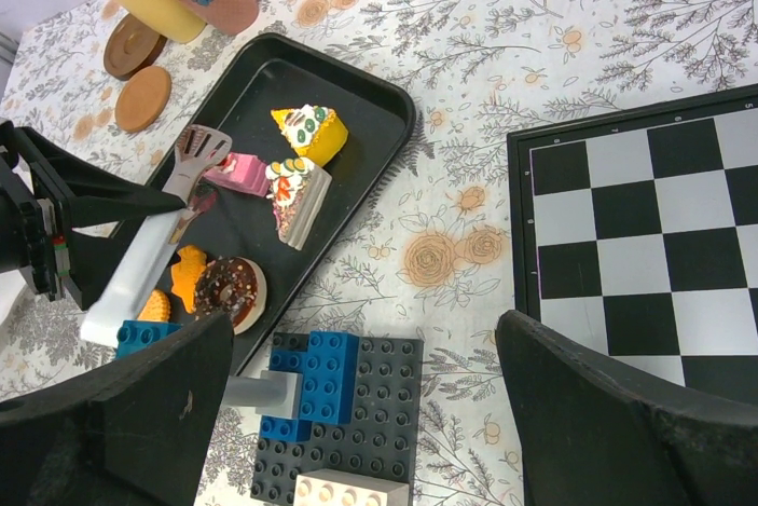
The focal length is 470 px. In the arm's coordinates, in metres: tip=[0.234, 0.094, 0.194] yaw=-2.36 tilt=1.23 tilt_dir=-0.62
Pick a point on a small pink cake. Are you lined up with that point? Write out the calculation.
Small pink cake: at (236, 175)
Where the gripper would land if it went straight down: (490, 370)
Error right in the image ≈ -0.203 m
Error up in the image ≈ 0.177 m
Image right, in the arm's axes = (cos(yaw), sin(yaw)) = (cos(-2.36), sin(-2.36)) = (-0.710, -0.704)
Image up, in the arm's axes = (-sin(yaw), cos(yaw)) = (0.704, -0.710)
Move = error right × image right + error up × image up = -0.203 × (-0.710, -0.704) + 0.177 × (0.704, -0.710) = (0.269, 0.017) m
Goal = tip + move = (0.234, 0.094) + (0.269, 0.017) = (0.503, 0.111) m
Distance to move = √(0.269² + 0.017²) = 0.270 m
Lined up (within 0.02 m)? 0.270 ≥ 0.02, so no
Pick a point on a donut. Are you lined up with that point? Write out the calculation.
Donut: at (230, 291)
Where the gripper would land if it went straight down: (490, 370)
Error right in the image ≈ -0.203 m
Error up in the image ≈ 0.070 m
Image right, in the arm's axes = (cos(yaw), sin(yaw)) = (cos(-2.36), sin(-2.36)) = (-0.710, -0.704)
Image up, in the arm's axes = (-sin(yaw), cos(yaw)) = (0.704, -0.710)
Move = error right × image right + error up × image up = -0.203 × (-0.710, -0.704) + 0.070 × (0.704, -0.710) = (0.193, 0.093) m
Goal = tip + move = (0.234, 0.094) + (0.193, 0.093) = (0.427, 0.187) m
Distance to move = √(0.193² + 0.093²) = 0.214 m
Lined up (within 0.02 m)? 0.214 ≥ 0.02, so no
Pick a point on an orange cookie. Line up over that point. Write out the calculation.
Orange cookie: at (189, 269)
Where the gripper would land if it went straight down: (490, 370)
Error right in the image ≈ -0.267 m
Error up in the image ≈ 0.103 m
Image right, in the arm's axes = (cos(yaw), sin(yaw)) = (cos(-2.36), sin(-2.36)) = (-0.710, -0.704)
Image up, in the arm's axes = (-sin(yaw), cos(yaw)) = (0.704, -0.710)
Move = error right × image right + error up × image up = -0.267 × (-0.710, -0.704) + 0.103 × (0.704, -0.710) = (0.262, 0.115) m
Goal = tip + move = (0.234, 0.094) + (0.262, 0.115) = (0.496, 0.209) m
Distance to move = √(0.262² + 0.115²) = 0.286 m
Lined up before the move (within 0.02 m)? 0.286 ≥ 0.02, so no
